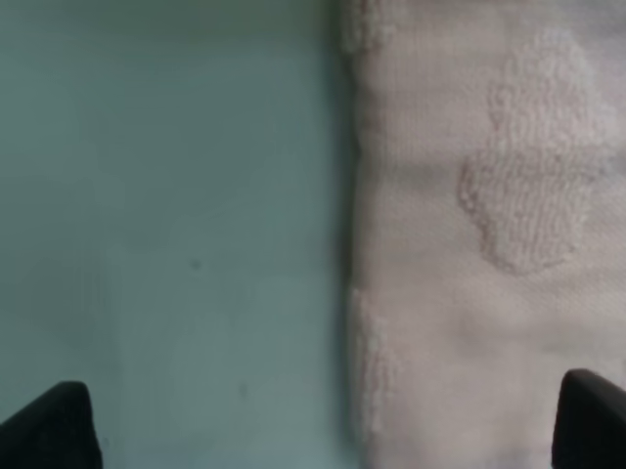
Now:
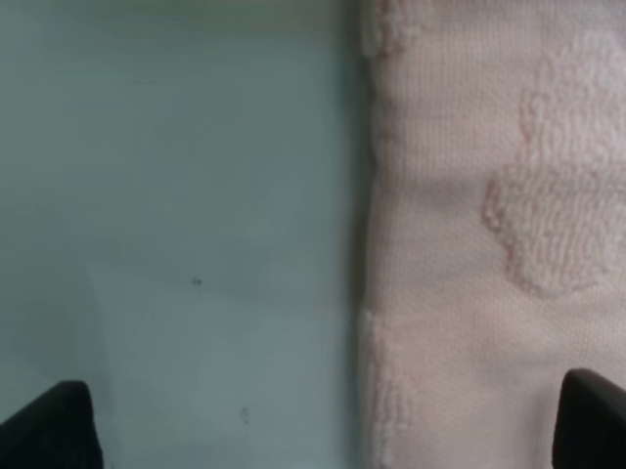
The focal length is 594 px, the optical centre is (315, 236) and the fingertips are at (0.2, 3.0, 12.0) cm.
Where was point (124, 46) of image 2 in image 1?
[126, 44]
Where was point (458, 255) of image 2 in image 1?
[437, 235]
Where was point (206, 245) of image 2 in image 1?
[205, 230]
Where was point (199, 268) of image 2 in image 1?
[198, 252]
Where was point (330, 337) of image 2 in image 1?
[320, 316]
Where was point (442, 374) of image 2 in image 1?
[424, 346]
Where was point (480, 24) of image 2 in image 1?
[450, 23]
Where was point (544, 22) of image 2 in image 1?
[507, 21]
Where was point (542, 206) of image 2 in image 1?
[512, 188]
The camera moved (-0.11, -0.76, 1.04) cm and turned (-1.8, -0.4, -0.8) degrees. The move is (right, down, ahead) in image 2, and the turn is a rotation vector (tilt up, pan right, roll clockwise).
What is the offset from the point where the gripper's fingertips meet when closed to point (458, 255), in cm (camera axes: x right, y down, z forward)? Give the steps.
In image 1: (437, 235)
Lens distortion: small
With the camera's turn undone = (437, 235) rotated by (1.8, 0.4, 0.8) degrees = (442, 218)
Shift in y = 218 - 255 = -37 px
Pixels from centre = 218 - 236 = -18 px
Depth = (focal length * move down - pixels from centre * move ahead) / shift = (594 * (-0.76) - (-18) * 1.04) / (-37) = (-451.44 - (-18.72)) / (-37) = -432.72 / (-37) = 11.7 cm
Right of the camera = (x - centre x) * depth / focal length = (458 - 315) * 11.7 / 594 = 2.8 cm
Down from the camera = (y - centre y) * depth / focal length = (255 - 236) * 11.7 / 594 = 0.4 cm
Offset = (right, down, depth) - fingertips = (2.8, 0.4, 11.7) - (0.2, 3.0, 12.0) = (2.6, -2.6, -0.3) cm
Is that point where the fingertips would close? no
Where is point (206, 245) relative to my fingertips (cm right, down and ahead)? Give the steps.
In image 1: (205, 230)
Lens distortion: small
With the camera's turn undone = (205, 230) rotated by (1.8, 0.4, 0.8) degrees = (209, 210)
Shift in y = 210 - 245 = -35 px
Pixels from centre = 210 - 236 = -26 px
Depth = (focal length * move down - pixels from centre * move ahead) / shift = (594 * (-0.76) - (-26) * 1.04) / (-35) = (-451.44 - (-27.04)) / (-35) = -424.4 / (-35) = 12.1 cm
Right of the camera = (x - centre x) * depth / focal length = (206 - 315) * 12.1 / 594 = -2.2 cm
Down from the camera = (y - centre y) * depth / focal length = (245 - 236) * 12.1 / 594 = 0.2 cm
Offset = (right, down, depth) - fingertips = (-2.2, 0.2, 12.1) - (0.2, 3.0, 12.0) = (-2.4, -2.8, 0.1) cm
Is that point where the fingertips would close? no
